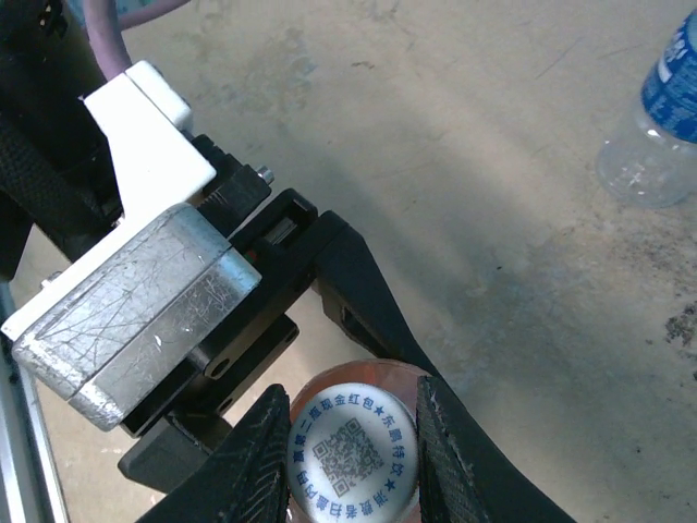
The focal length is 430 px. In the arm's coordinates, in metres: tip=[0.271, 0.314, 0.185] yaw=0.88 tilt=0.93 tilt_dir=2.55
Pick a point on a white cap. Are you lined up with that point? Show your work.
White cap: at (352, 440)
Spot straight below the gripper: (355, 404)
Error right in the picture ≈ 0.000 m
Error up in the picture ≈ -0.008 m
Picture right, in the arm's axes = (cos(yaw), sin(yaw)) = (cos(0.88), sin(0.88)) = (0.637, 0.771)
Picture up, in the arm's axes = (-sin(yaw), cos(yaw)) = (-0.771, 0.637)
Move = error right × picture right + error up × picture up = 0.000 × (0.637, 0.771) + (-0.008) × (-0.771, 0.637) = (0.006, -0.005) m
Goal = tip + move = (0.271, 0.314) + (0.006, -0.005) = (0.277, 0.309) m
Distance to move = √(0.006² + (-0.005)²) = 0.008 m
Lined up (within 0.02 m)? 0.008 < 0.02, so yes
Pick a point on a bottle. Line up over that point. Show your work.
Bottle: at (647, 160)
Spot straight below the gripper: (355, 404)
Error right in the picture ≈ 0.167 m
Error up in the picture ≈ 0.156 m
Picture right, in the arm's axes = (cos(yaw), sin(yaw)) = (cos(0.88), sin(0.88)) = (0.637, 0.771)
Picture up, in the arm's axes = (-sin(yaw), cos(yaw)) = (-0.771, 0.637)
Move = error right × picture right + error up × picture up = 0.167 × (0.637, 0.771) + 0.156 × (-0.771, 0.637) = (-0.014, 0.228) m
Goal = tip + move = (0.271, 0.314) + (-0.014, 0.228) = (0.257, 0.542) m
Distance to move = √((-0.014)² + 0.228²) = 0.228 m
Already lined up (within 0.02 m)? 0.228 ≥ 0.02, so no
